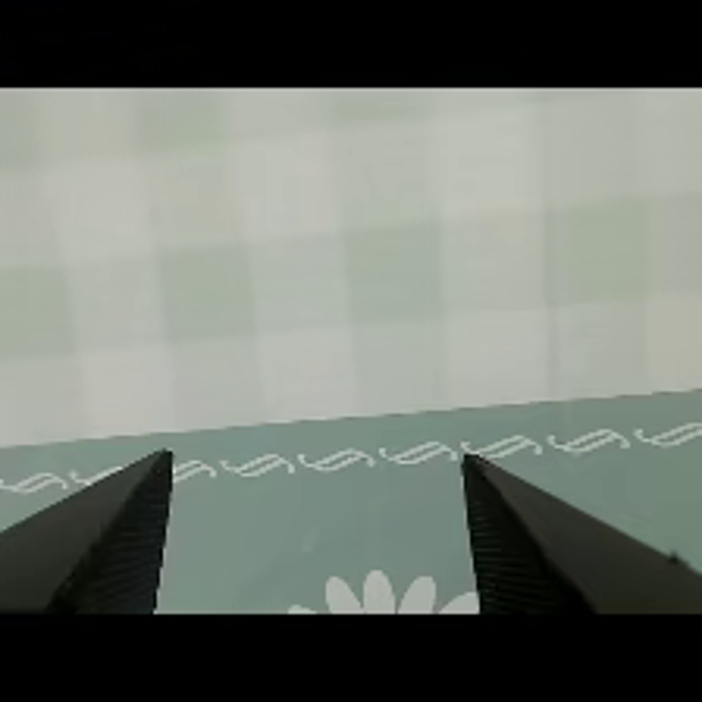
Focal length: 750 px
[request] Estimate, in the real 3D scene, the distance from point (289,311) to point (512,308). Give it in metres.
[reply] It's about 0.090 metres.
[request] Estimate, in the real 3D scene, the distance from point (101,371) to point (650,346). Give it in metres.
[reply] It's about 0.228 metres.
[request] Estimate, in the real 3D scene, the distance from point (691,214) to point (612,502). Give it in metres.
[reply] It's about 0.121 metres.
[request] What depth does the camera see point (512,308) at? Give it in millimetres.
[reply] Somewhere near 303 millimetres.
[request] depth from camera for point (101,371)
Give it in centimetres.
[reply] I'd estimate 32.6 centimetres.
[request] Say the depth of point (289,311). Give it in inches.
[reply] Point (289,311) sits about 12.3 inches away.
